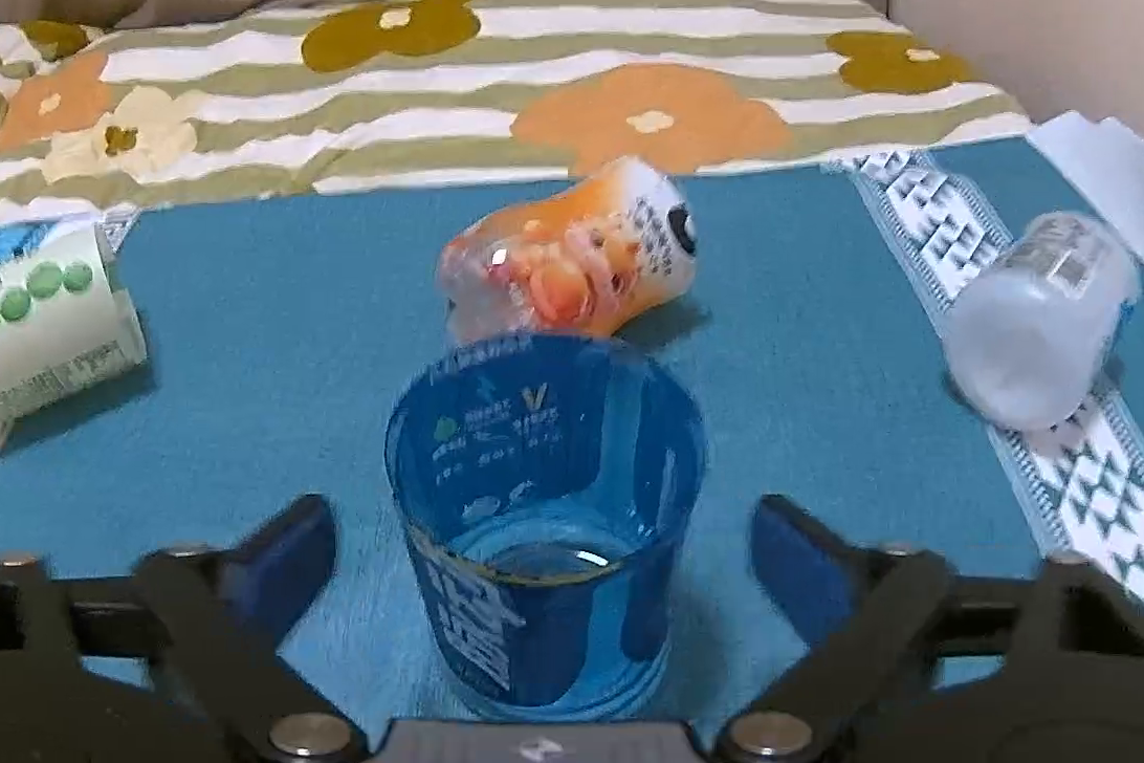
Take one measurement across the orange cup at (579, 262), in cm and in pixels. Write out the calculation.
Real size: about 9.5 cm
Edges: (447, 319), (692, 214)
Size in pixels = sqrt((692 - 447)^2 + (319 - 214)^2) = 267 px
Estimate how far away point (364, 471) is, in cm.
25.8
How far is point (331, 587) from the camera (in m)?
0.223
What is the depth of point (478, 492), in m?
0.192
